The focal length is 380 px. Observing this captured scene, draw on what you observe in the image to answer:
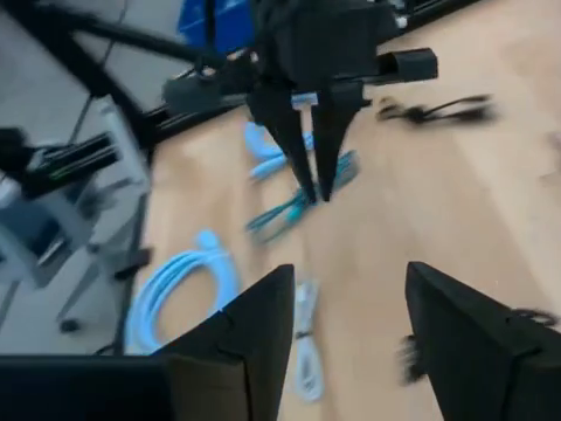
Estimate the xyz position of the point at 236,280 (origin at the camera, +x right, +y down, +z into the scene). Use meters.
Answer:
(-0.047, 0.076, 0.418)

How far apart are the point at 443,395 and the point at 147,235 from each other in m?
0.498

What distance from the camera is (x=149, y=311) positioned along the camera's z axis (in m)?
0.436

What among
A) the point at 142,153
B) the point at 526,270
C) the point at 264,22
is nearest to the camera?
the point at 264,22

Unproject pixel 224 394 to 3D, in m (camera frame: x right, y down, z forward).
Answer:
(-0.007, 0.025, 0.051)

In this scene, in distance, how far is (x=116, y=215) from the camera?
72.77 inches

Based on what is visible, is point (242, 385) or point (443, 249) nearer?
point (242, 385)

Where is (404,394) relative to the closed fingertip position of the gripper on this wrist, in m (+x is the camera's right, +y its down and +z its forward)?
(0.077, 0.124, 0.177)

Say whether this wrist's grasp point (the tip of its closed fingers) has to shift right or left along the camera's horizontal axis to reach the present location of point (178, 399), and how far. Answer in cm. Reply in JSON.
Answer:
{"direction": "left", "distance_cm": 3.0}

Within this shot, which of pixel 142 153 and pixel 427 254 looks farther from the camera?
pixel 142 153

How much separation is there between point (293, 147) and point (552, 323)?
233 millimetres

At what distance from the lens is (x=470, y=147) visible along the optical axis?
1.254 ft

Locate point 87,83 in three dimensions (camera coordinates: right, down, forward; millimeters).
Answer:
(-275, -181, 564)

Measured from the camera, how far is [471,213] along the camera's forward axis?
0.342 metres

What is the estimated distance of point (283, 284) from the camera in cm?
8.9

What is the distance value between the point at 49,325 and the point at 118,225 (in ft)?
1.714

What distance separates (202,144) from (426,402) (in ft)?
1.528

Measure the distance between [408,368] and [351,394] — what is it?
0.051m

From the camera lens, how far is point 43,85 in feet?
11.964

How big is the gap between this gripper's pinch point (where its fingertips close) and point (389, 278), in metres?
0.253

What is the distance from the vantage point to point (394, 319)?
1.051 feet

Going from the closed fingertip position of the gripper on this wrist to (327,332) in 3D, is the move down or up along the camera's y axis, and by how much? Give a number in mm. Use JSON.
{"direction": "down", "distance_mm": 92}

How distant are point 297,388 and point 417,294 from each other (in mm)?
268

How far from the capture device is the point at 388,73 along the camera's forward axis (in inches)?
9.90

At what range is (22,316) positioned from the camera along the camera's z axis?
73.44 inches

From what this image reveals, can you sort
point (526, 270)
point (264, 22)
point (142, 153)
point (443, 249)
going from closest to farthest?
point (264, 22) → point (526, 270) → point (443, 249) → point (142, 153)
